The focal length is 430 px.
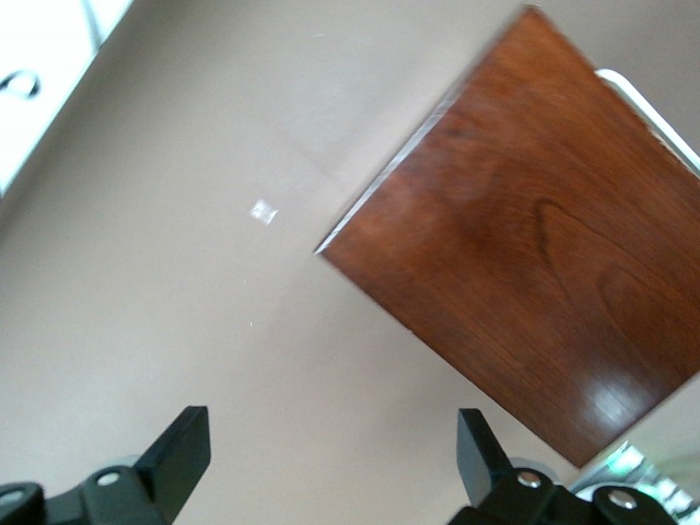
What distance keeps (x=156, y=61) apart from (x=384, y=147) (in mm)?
306

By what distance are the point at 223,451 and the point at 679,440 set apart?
0.698 metres

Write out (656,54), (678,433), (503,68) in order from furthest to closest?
1. (678,433)
2. (656,54)
3. (503,68)

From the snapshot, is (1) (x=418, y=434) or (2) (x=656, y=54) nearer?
(2) (x=656, y=54)

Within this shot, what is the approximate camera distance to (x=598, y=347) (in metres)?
0.379

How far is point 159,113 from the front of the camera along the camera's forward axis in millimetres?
544

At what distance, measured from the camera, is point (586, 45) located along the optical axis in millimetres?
506

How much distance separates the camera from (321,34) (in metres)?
0.515

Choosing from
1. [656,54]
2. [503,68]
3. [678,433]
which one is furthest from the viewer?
[678,433]

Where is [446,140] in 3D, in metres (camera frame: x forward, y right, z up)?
(0.341, 0.075, 0.102)

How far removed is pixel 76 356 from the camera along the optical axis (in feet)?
2.094

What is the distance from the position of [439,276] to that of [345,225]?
0.304 feet

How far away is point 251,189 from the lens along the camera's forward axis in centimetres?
56.5

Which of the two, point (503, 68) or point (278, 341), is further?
point (278, 341)

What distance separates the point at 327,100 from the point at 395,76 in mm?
89

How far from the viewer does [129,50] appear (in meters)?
0.526

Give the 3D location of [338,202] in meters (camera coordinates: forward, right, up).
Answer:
(0.565, -0.020, 0.086)

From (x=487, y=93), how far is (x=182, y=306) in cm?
49.0

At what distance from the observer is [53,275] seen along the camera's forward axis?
1.990ft

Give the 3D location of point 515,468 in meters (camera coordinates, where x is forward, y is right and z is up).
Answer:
(0.111, 0.043, -0.053)

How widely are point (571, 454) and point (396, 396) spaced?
270 millimetres

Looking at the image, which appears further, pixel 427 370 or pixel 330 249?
pixel 427 370

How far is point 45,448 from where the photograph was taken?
0.683 metres
